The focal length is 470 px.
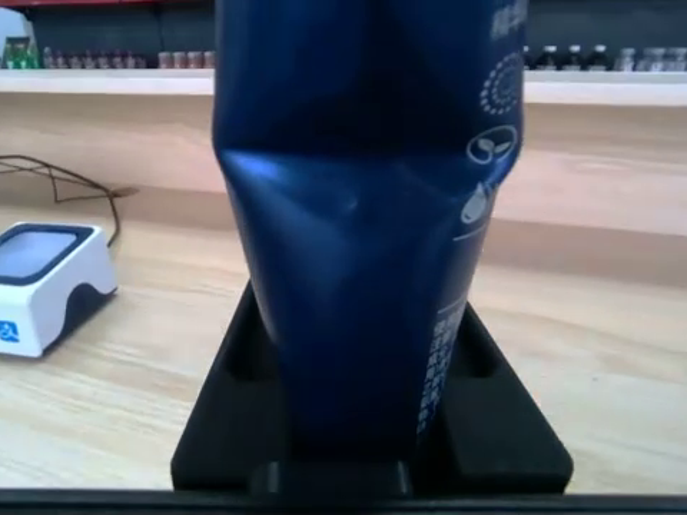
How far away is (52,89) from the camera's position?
0.569 meters

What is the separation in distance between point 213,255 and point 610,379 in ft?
1.256

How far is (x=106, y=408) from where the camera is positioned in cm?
29.9

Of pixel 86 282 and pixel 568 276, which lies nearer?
pixel 86 282

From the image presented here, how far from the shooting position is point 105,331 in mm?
378

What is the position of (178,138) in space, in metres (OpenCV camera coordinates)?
(-0.242, -0.174, 0.675)

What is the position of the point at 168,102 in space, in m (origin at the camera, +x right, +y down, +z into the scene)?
(-0.248, -0.220, 0.653)

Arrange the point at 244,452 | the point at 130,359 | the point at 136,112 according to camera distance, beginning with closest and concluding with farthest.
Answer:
the point at 244,452 < the point at 130,359 < the point at 136,112

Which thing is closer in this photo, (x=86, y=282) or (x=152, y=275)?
(x=86, y=282)

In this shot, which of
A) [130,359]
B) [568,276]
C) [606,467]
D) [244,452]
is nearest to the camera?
[244,452]

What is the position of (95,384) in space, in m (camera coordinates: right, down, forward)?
(-0.174, 0.089, 0.319)

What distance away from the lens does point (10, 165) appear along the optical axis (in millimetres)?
787

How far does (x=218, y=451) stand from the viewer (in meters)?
0.068

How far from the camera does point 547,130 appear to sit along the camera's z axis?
0.527m

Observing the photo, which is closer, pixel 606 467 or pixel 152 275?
pixel 606 467

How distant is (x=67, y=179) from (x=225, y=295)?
0.486 metres

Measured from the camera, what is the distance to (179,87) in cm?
53.2

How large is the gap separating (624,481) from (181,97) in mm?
636

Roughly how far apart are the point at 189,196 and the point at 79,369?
0.397 m

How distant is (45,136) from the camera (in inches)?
29.16

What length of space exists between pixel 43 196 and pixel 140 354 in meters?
0.489

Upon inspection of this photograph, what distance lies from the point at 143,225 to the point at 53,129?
0.296m

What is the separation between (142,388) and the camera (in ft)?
1.041
